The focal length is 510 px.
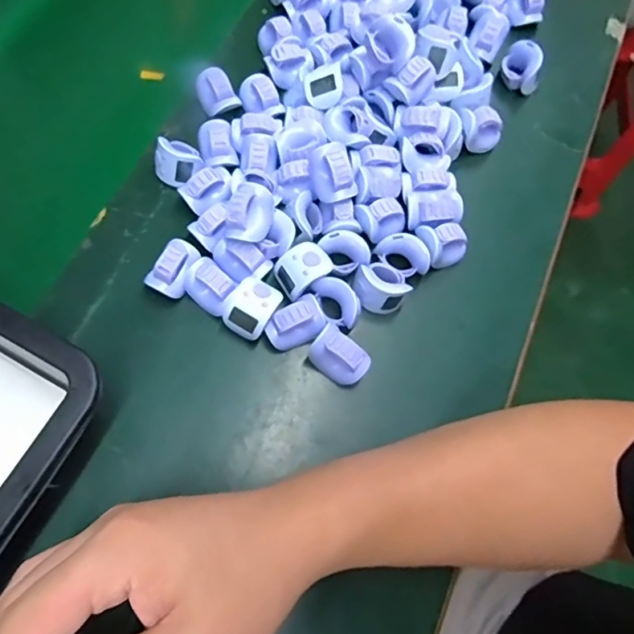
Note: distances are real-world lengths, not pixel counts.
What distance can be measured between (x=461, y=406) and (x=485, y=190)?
0.606 feet

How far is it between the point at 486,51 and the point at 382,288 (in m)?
0.265

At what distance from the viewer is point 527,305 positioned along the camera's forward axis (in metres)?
0.409

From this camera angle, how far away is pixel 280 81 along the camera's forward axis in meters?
0.439

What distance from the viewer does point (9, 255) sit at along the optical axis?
66.9 centimetres

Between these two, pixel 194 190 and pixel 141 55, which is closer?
pixel 194 190

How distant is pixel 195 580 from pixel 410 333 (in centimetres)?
25.1

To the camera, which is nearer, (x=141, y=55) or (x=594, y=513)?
(x=594, y=513)

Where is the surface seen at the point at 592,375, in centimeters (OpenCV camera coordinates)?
(58.6, 12.4, 119.9)

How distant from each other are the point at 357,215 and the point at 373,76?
123 millimetres

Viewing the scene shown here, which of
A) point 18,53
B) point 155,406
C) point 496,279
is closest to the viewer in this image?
point 155,406

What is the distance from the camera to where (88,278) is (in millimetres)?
365

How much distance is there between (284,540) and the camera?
225 millimetres

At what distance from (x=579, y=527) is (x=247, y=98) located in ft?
1.257

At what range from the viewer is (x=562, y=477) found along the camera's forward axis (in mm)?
297

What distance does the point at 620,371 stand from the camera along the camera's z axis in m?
1.216

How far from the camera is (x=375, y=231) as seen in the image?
1.281 ft

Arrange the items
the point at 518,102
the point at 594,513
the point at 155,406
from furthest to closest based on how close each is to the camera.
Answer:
the point at 518,102 > the point at 155,406 > the point at 594,513

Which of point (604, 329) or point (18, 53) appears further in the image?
point (604, 329)

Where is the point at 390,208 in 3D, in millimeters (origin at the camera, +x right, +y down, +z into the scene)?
(53, -84, 397)

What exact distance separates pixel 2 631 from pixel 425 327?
1.043 ft

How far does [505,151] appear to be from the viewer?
0.456m

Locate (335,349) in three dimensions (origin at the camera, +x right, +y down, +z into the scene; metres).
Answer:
(0.010, 0.021, 0.346)
